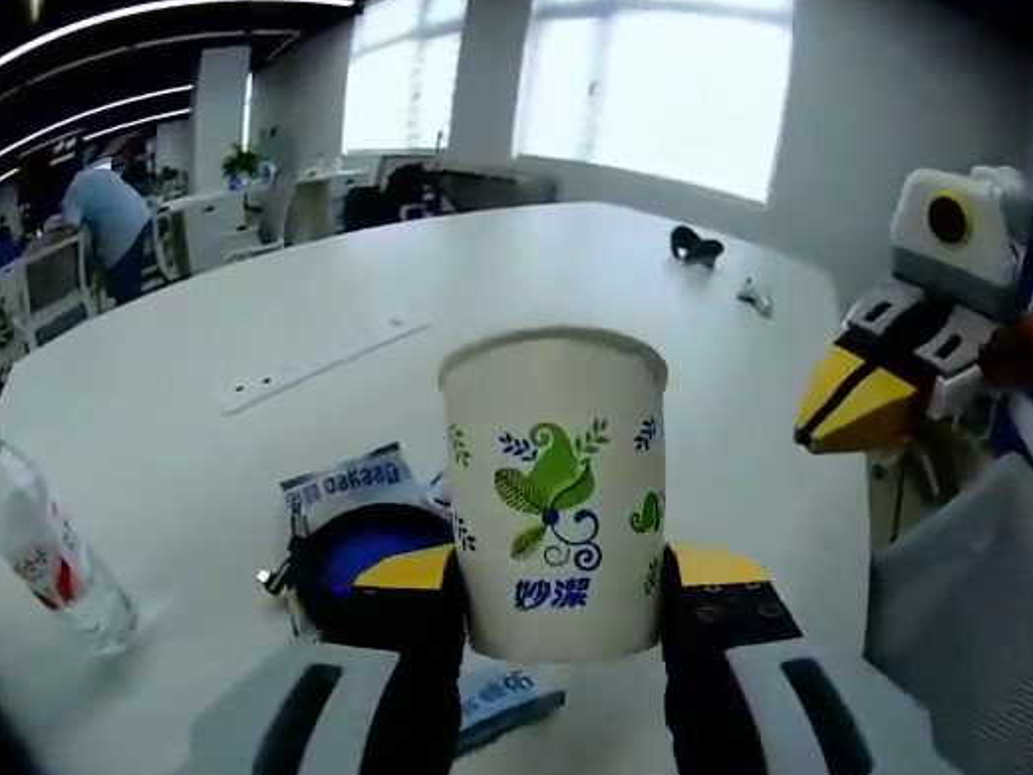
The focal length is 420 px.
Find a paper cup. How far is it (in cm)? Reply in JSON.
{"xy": [553, 410], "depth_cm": 9.8}
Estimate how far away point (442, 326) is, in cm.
54.5
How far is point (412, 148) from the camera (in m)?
3.154
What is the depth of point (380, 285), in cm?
65.7
